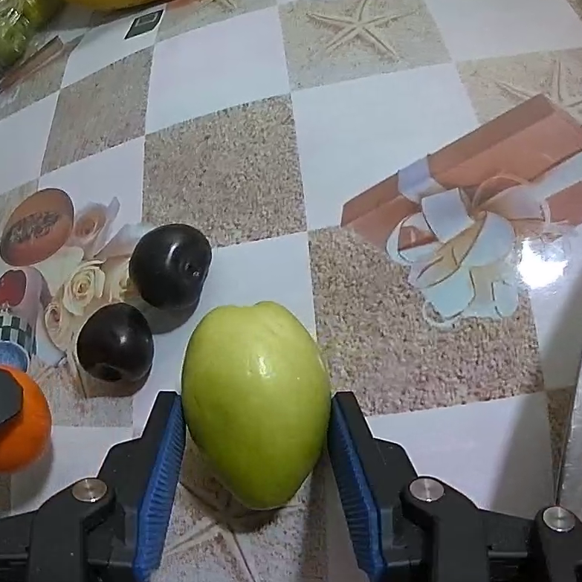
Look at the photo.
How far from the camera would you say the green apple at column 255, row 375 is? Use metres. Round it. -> 0.10m from the camera.
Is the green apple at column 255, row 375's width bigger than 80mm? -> no
